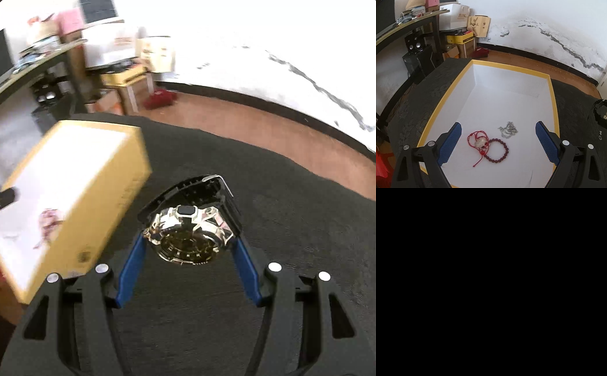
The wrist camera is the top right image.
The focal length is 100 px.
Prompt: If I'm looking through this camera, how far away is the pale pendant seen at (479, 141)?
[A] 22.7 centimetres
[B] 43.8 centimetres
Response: A

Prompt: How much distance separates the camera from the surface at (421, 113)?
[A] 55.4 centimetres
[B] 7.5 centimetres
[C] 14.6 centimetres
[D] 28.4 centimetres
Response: D

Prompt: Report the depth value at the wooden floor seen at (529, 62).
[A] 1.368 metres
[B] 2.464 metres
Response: A

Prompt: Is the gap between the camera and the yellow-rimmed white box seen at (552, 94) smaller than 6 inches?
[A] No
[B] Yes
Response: A

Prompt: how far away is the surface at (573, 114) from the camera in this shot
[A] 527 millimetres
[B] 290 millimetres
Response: B

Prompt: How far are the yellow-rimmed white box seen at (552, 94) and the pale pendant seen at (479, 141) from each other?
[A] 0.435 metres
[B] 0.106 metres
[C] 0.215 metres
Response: C

